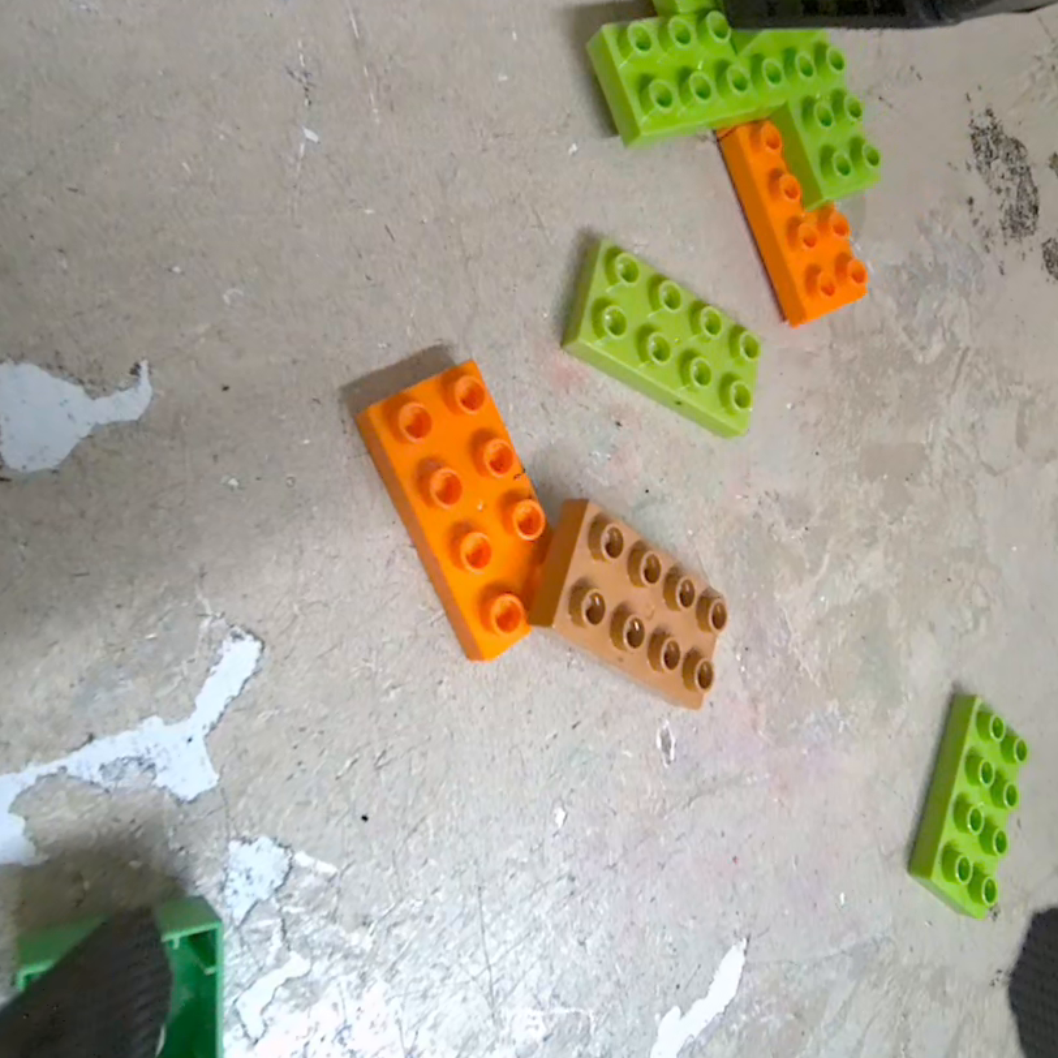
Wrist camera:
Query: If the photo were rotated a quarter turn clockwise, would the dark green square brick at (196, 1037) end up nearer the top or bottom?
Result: top
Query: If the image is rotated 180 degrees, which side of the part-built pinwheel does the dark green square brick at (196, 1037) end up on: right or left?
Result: right
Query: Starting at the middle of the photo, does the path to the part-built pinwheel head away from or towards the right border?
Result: towards
